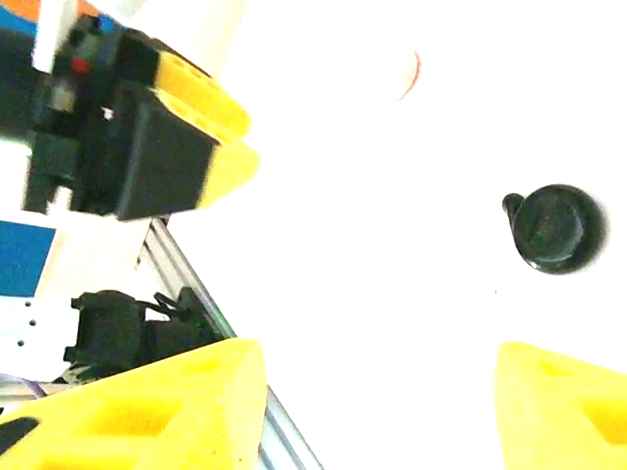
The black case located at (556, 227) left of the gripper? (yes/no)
no

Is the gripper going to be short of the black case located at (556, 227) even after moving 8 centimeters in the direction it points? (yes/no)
yes

